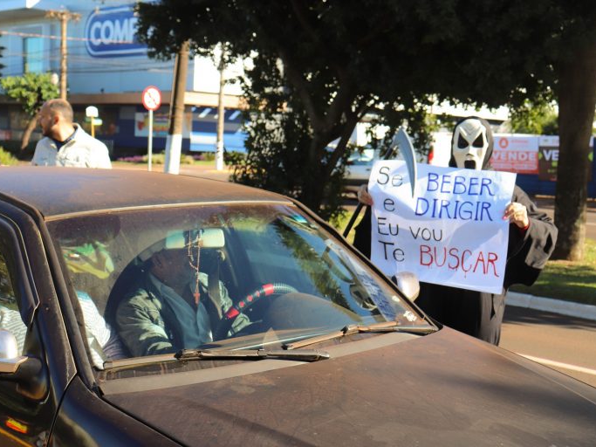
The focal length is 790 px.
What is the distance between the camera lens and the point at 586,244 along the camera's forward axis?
15148 millimetres

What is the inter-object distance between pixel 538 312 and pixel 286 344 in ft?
24.3

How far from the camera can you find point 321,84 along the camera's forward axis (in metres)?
13.5

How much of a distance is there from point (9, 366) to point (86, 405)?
0.95 feet

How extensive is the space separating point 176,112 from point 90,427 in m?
17.8

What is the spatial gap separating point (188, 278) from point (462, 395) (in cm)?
111

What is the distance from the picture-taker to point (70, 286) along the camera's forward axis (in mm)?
2551

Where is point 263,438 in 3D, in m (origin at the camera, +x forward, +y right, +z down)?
(2.07, -0.09, 0.56)

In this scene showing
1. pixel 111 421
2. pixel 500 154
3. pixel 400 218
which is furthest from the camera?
pixel 500 154

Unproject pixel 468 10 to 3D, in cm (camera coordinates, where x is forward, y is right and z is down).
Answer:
(1049, 226, -282)

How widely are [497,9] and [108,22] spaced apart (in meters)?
46.7

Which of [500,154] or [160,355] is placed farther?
[500,154]

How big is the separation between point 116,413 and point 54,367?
28 centimetres

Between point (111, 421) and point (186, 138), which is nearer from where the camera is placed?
point (111, 421)

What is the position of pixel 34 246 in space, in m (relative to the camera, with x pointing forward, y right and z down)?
(2.59, -0.87, 0.08)

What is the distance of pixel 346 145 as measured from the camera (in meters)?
13.9

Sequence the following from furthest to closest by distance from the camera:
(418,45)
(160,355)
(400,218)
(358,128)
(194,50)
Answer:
1. (358,128)
2. (194,50)
3. (418,45)
4. (400,218)
5. (160,355)

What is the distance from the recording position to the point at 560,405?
8.46 ft

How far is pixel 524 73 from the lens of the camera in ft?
36.1

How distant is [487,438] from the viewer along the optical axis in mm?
2187

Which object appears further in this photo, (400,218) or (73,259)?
(400,218)

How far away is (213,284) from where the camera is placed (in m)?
3.08

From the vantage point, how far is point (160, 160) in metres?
45.7
